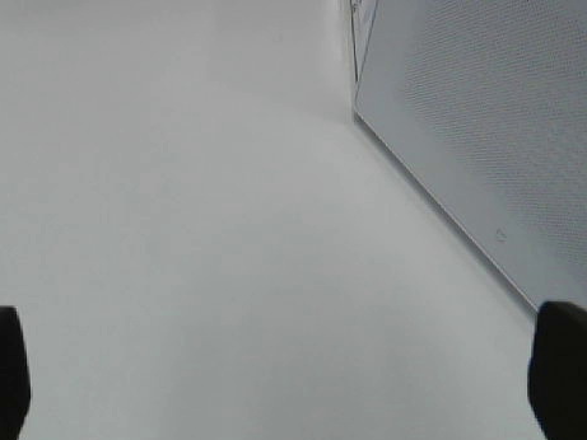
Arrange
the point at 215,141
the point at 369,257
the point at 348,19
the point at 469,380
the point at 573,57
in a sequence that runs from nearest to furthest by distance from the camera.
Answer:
1. the point at 573,57
2. the point at 469,380
3. the point at 369,257
4. the point at 215,141
5. the point at 348,19

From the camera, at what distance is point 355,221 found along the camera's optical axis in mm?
460

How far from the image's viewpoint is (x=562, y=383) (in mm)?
113

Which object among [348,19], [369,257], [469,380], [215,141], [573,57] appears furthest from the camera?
[348,19]

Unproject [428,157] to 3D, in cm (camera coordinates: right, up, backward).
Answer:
(9.9, 4.6, -46.2)

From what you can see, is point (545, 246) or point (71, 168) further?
point (71, 168)

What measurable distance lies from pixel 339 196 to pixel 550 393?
36.1 cm

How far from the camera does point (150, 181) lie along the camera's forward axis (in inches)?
18.39

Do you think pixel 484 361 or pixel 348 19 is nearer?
pixel 484 361

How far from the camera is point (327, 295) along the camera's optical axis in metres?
0.41

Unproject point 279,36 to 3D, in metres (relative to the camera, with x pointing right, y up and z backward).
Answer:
(-0.014, 0.180, -0.604)

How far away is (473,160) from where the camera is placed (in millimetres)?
421

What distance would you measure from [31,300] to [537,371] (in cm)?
34.1

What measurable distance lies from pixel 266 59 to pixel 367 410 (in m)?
0.34

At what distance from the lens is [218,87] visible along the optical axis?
0.55 meters

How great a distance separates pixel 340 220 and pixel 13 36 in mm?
355

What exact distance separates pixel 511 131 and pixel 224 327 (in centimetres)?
21.1

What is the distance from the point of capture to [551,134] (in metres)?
0.36

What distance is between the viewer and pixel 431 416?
14.48 inches

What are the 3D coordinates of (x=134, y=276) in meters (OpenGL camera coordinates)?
(-0.104, -0.037, -0.410)

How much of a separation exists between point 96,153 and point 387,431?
0.958 feet

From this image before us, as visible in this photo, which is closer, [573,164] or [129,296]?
[573,164]

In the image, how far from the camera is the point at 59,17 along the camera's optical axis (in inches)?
23.47
